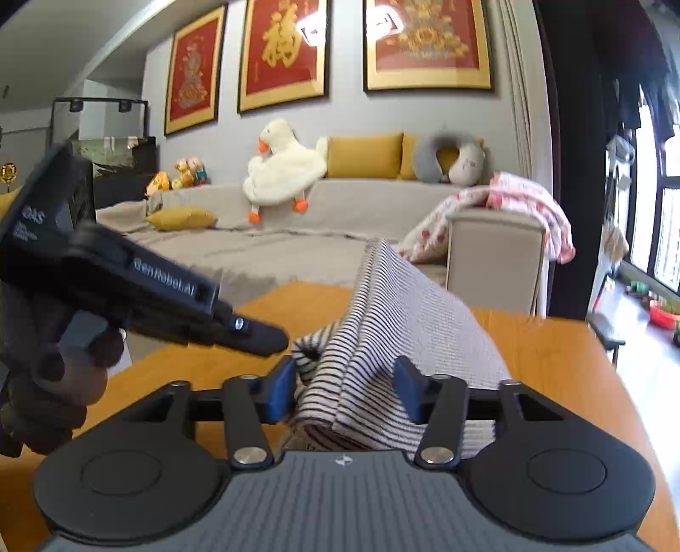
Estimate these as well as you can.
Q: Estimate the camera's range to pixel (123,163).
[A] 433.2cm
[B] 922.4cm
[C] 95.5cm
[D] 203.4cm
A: [D]
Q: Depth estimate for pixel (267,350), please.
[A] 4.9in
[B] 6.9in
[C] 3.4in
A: [B]
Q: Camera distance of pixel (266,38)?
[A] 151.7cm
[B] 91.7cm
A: [A]
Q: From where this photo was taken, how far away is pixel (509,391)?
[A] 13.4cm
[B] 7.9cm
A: [B]
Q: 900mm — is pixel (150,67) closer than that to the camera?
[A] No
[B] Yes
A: [A]
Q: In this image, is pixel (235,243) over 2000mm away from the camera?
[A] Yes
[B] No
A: [B]
